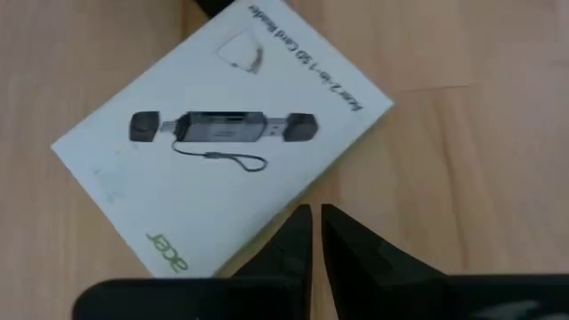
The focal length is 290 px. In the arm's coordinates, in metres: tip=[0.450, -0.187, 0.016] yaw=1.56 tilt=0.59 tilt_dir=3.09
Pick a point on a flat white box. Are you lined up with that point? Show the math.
Flat white box: at (222, 141)
Where the gripper would land: (309, 215)
Offset right in the image ≈ -0.036 m
Offset up in the image ≈ 0.030 m
Image right, in the arm's axes = (cos(yaw), sin(yaw)) = (cos(1.56), sin(1.56)) = (0.011, 1.000)
Image up, in the arm's axes = (-sin(yaw), cos(yaw)) = (-1.000, 0.011)
Move = offset right × image right + offset up × image up = -0.036 × (0.011, 1.000) + 0.030 × (-1.000, 0.011) = (-0.030, -0.036) m
New position = tip + move = (0.450, -0.187) + (-0.030, -0.036) = (0.420, -0.223) m
Distance to move = √((-0.030)² + (-0.036)²) = 0.047 m
Lined up (within 0.02 m)? 0.047 ≥ 0.02, so no
